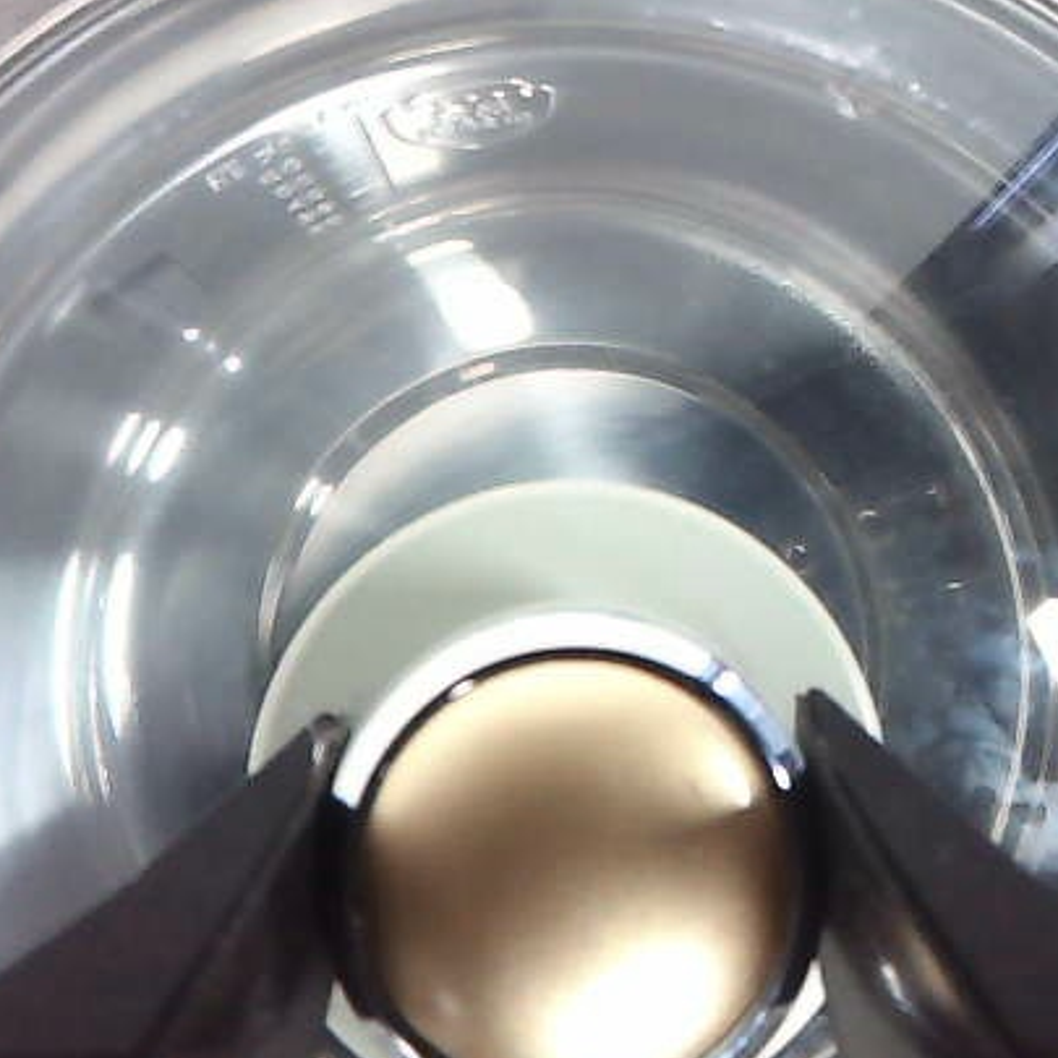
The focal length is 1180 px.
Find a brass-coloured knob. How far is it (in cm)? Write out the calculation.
Position in the image: (583, 868)
Edges: (361, 867), (795, 867)
Size in the image = 795 - 361 = 434 px
Real size ≈ 3.4 cm
Distance = focal length · real size / size in the image = 1180 · 3.4 / 434 = 9.2 cm
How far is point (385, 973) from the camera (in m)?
0.093
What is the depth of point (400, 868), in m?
0.093
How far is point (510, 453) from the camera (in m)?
0.255
